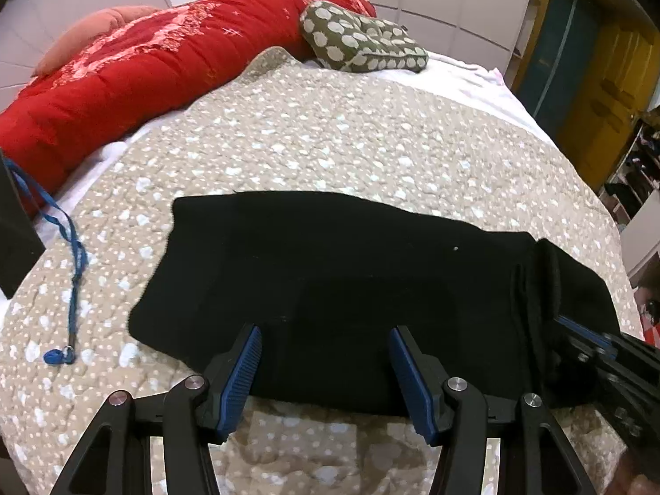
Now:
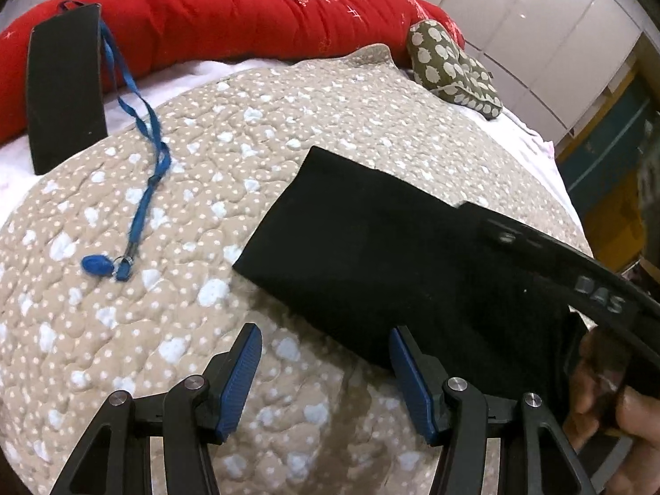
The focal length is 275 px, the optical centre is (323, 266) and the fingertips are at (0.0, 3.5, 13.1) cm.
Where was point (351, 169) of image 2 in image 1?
[208, 205]
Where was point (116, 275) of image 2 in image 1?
[65, 361]
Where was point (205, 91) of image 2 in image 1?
[105, 178]
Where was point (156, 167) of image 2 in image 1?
[75, 267]
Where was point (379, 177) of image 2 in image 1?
[234, 199]
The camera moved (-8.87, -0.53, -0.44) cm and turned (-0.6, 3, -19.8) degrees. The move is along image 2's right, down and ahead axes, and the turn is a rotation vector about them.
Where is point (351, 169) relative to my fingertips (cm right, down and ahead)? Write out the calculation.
Same point in image 1: (208, 205)
Lens distortion: small
Without the rotation = (208, 205) rotated by (0.6, -3, 19.8) degrees = (220, 162)
Disparity in x = 220 - 351 = -131 px
Pixels from centre = 220 - 323 = -103 px
Depth = (focal length · move right - pixels from centre · move ahead) / disparity = (275 · (-8.87) - (-103) · (-0.44)) / (-131) = (-2439.25 - 45.32) / (-131) = -2484.57 / (-131) = 19.0 cm
Right of the camera ≈ 2.0 cm
Down from the camera ≈ -7.0 cm
From the fingertips = (right, down, depth) - fingertips = (2.0, -7.0, 19.0) - (0.0, 3.5, 13.1) = (2.0, -10.5, 5.9) cm
Is that point where the fingertips would close? no
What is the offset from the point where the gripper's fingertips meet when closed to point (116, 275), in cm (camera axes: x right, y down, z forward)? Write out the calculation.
Same point in image 1: (65, 361)
Lens distortion: too large to triangulate
Depth by eye ≈ 11.2 cm
Right of the camera ≈ -10.8 cm
Down from the camera ≈ 0.5 cm
From the fingertips = (right, down, depth) - fingertips = (-10.8, 0.5, 11.2) - (0.0, 3.5, 13.1) = (-10.8, -3.0, -1.9) cm
Is that point where the fingertips would close? no
